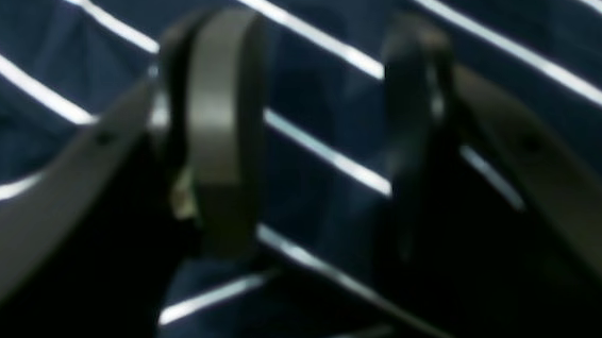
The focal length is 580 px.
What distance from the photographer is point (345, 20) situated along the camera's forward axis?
0.563 ft

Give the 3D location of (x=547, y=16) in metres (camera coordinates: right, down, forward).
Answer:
(0.073, -0.045, 0.166)

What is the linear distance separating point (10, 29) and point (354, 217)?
0.391 feet

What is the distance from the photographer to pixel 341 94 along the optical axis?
0.163 meters

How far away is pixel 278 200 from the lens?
0.163 meters

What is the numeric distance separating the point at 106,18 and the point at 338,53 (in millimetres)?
74

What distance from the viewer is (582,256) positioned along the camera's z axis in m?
0.063

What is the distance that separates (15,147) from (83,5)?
0.049 meters

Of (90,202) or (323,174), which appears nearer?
(90,202)

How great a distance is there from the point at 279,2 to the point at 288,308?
90 millimetres

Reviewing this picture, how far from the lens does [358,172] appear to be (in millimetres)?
163

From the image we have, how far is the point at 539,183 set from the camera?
0.075 m

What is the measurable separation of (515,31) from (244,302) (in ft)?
0.357

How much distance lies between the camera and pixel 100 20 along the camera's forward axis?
179mm

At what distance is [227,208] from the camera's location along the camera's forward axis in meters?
0.094

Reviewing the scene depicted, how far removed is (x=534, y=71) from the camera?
162mm

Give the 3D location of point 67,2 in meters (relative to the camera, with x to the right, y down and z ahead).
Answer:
(-0.073, -0.052, 0.178)

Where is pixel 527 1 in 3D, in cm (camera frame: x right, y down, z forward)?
(6.8, -5.0, 16.8)

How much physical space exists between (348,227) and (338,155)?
0.020m
